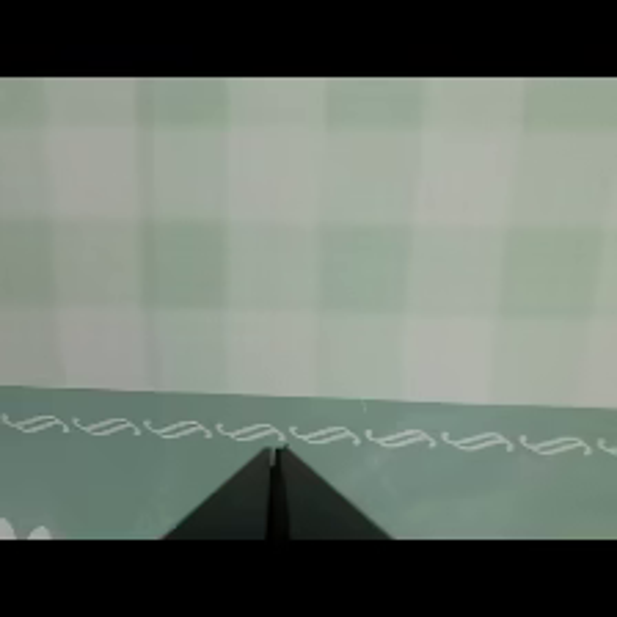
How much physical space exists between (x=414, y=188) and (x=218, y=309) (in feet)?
0.344

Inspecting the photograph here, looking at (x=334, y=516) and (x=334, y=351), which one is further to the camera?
(x=334, y=351)

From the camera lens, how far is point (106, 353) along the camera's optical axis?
0.310m

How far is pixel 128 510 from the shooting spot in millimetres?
334

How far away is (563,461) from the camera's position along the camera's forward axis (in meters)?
0.308

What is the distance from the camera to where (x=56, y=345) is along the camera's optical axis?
31.3 centimetres

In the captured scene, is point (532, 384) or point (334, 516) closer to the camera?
point (334, 516)

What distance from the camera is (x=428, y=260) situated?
0.939ft

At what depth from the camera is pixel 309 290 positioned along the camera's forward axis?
0.294 m

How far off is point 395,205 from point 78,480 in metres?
0.211

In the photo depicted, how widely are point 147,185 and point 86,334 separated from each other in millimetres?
78

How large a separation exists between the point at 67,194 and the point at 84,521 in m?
0.171

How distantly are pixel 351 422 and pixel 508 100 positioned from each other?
0.525 feet

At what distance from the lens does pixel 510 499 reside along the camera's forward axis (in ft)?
1.032

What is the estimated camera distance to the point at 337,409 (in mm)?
310

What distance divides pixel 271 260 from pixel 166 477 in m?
0.126

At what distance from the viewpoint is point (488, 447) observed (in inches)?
12.17

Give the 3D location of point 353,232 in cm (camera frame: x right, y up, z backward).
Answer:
(3.9, 5.0, -28.6)

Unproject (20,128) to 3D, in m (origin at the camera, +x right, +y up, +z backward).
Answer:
(-0.112, 0.098, -0.287)

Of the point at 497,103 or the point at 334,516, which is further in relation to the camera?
the point at 497,103

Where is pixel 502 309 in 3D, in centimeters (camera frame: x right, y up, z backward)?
(10.8, 1.5, -29.0)
